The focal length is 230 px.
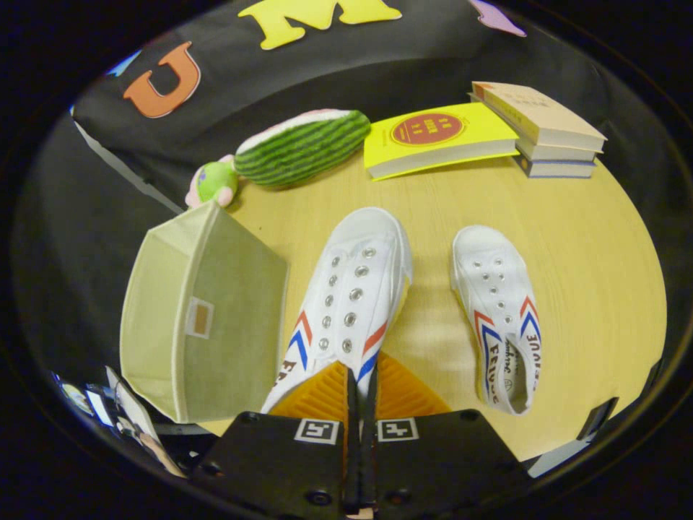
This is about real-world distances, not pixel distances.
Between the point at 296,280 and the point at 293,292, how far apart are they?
0.021 meters

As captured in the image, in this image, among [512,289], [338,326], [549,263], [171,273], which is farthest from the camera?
[171,273]

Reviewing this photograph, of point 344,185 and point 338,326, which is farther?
point 344,185

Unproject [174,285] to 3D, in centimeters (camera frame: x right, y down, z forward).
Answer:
(-31.3, 5.1, 33.1)

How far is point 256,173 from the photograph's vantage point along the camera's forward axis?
0.418 meters

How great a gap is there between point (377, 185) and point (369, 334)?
1.090ft

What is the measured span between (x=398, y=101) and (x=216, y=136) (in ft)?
1.885

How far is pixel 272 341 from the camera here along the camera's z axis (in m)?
0.293

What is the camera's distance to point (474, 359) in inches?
8.16

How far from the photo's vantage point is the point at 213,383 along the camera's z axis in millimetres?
176

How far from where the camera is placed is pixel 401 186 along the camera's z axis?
0.373 metres

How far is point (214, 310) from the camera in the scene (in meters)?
0.211

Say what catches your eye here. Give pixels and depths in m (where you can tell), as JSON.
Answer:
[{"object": "beige fabric storage box", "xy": [203, 318], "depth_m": 0.193}, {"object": "yellow book", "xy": [434, 137], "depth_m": 0.327}, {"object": "striped watermelon plush", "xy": [300, 144], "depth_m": 0.365}, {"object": "small green plush toy", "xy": [214, 182], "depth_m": 0.456}, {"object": "wooden table", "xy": [585, 238]}]

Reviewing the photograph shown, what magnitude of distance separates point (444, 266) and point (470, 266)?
5.5 centimetres

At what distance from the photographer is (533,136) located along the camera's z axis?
0.691 feet

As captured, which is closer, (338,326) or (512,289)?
(338,326)

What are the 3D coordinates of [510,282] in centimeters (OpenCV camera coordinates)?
(16.5, 2.5, 19.2)

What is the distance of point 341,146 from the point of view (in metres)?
0.393
